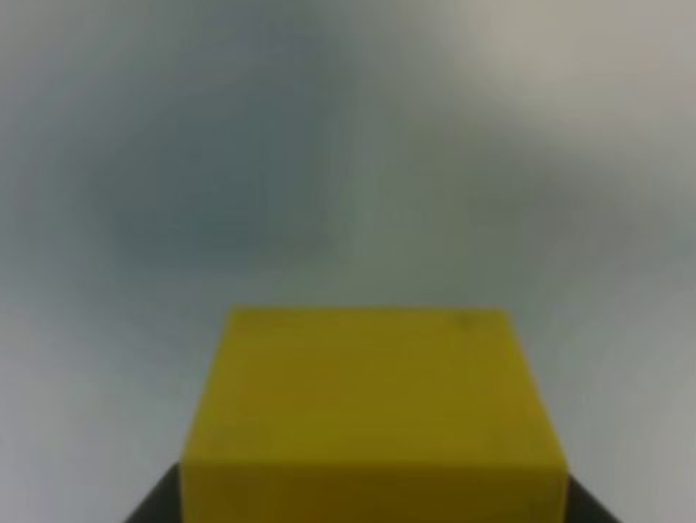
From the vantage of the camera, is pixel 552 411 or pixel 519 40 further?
pixel 552 411

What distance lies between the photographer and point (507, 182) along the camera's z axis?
0.547 feet

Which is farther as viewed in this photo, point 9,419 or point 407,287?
point 9,419

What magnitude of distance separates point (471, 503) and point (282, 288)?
0.300 feet

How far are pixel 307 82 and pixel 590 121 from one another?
52mm

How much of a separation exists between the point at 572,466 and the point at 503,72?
8.8 centimetres

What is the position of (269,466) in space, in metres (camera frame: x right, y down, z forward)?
(-0.008, 0.022, 0.092)

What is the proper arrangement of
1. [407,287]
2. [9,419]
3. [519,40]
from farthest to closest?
[9,419]
[407,287]
[519,40]

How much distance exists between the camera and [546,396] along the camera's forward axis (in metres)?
0.185

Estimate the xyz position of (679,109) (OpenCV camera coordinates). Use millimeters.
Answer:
(60, -27, 159)

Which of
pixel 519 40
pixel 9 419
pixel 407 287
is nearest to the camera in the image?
pixel 519 40

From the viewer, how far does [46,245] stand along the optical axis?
0.179m

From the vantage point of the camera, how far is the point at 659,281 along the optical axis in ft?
0.566

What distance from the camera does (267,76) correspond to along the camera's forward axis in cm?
16.2

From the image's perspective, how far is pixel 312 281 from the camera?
0.178 m

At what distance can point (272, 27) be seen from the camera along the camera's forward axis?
0.519 ft

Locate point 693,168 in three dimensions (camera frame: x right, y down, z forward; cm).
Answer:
(6.4, -1.7, 16.3)

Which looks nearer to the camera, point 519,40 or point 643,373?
point 519,40

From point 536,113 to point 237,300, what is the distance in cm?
7.0

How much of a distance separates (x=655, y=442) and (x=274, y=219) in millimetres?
94

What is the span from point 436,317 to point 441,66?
0.052 m

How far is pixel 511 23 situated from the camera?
0.509ft

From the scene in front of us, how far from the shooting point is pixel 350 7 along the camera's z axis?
15.6cm
